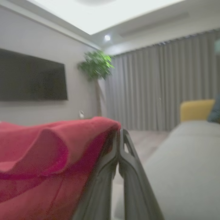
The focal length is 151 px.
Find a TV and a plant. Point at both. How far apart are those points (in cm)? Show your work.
TV: at (27, 76), depth ≈ 241.4 cm
Plant: at (96, 65), depth ≈ 348.3 cm
Gap across the image ≈ 113.1 cm
Depth gap = 348.3 − 241.4 = 106.9 cm
Distance = √(gap across the image² + depth gap²) = √(113.1² + 106.9²) = 155.6 cm
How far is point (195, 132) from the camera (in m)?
1.539
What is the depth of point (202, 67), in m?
3.182
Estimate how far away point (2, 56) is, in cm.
211.9
